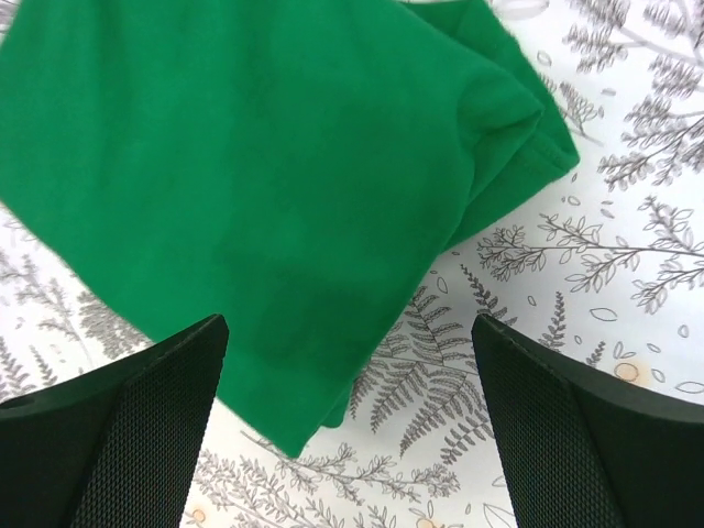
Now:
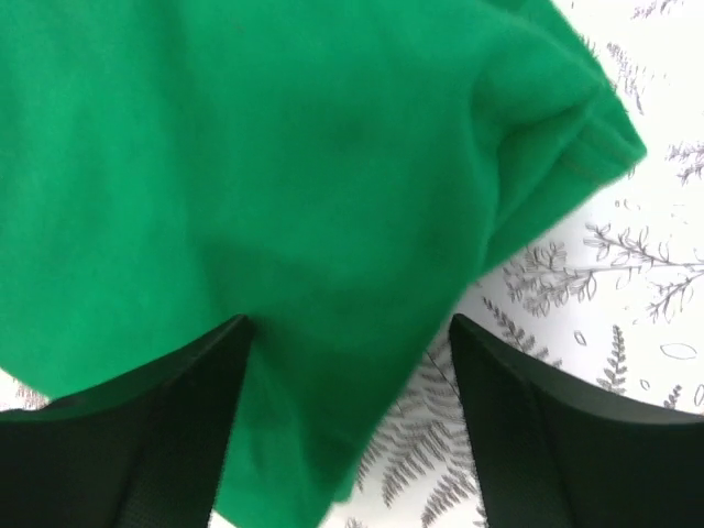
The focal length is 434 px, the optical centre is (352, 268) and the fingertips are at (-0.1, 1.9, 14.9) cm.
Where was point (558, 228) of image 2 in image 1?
[519, 214]
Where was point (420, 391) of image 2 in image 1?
[408, 336]
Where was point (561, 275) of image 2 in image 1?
[520, 250]
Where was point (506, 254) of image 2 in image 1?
[478, 229]
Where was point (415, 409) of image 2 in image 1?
[402, 351]
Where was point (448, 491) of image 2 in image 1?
[423, 421]
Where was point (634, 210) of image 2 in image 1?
[575, 205]
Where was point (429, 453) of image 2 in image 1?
[411, 389]
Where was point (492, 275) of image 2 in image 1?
[469, 247]
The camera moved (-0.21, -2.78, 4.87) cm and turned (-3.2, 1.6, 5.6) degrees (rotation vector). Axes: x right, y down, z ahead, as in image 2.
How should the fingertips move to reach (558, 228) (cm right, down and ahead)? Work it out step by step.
In image 1: (519, 214)
Lens distortion: small
Without the rotation = (519, 214) rotated by (3.2, -1.6, -5.6) degrees = (500, 174)
Shift in x = 500 - 558 = -58 px
Pixels from centre = 500 - 352 = 148 px
Depth = (focal length * move right - pixels from centre * move ahead) / shift = (434 * (-0.21) - 148 * 4.87) / (-58) = (-91.14 - 720.76) / (-58) = -811.9 / (-58) = 14.0 cm
Right of the camera = (x - centre x) * depth / focal length = (558 - 352) * 14.0 / 434 = 6.6 cm
Down from the camera = (y - centre y) * depth / focal length = (228 - 268) * 14.0 / 434 = -1.3 cm
Offset = (right, down, depth) - fingertips = (6.6, -1.3, 14.0) - (-0.1, 1.9, 14.9) = (6.7, -3.2, -0.9) cm
Would closing now pinch that exact spot? no
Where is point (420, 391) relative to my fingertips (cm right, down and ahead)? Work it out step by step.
In image 1: (408, 336)
Lens distortion: small
Without the rotation = (408, 336) rotated by (3.2, -1.6, -5.6) degrees = (401, 306)
Shift in y = 306 - 391 = -85 px
Pixels from centre = 306 - 268 = 38 px
Depth = (focal length * move down - pixels from centre * move ahead) / shift = (434 * (-2.78) - 38 * 4.87) / (-85) = (-1206.52 - 185.06) / (-85) = -1391.58 / (-85) = 16.4 cm
Right of the camera = (x - centre x) * depth / focal length = (420 - 352) * 16.4 / 434 = 2.6 cm
Down from the camera = (y - centre y) * depth / focal length = (391 - 268) * 16.4 / 434 = 4.6 cm
Offset = (right, down, depth) - fingertips = (2.6, 4.6, 16.4) - (-0.1, 1.9, 14.9) = (2.7, 2.7, 1.5) cm
Would closing now pinch that exact spot? no
